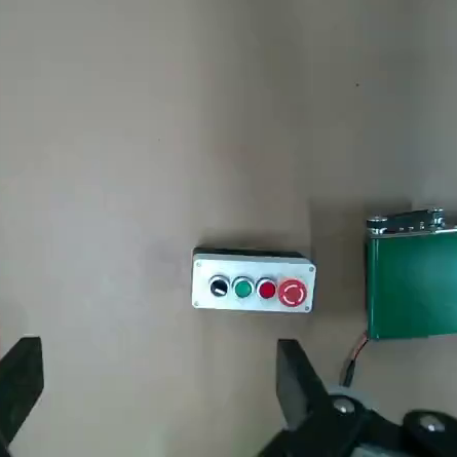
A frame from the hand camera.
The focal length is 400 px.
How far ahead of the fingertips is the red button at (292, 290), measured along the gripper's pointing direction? Close to 14.8 in.
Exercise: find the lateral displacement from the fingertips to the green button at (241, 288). It's 3.2 in to the right.
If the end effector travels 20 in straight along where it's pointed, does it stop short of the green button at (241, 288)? no
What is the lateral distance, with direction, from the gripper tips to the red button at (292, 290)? 5.9 in to the right or so.
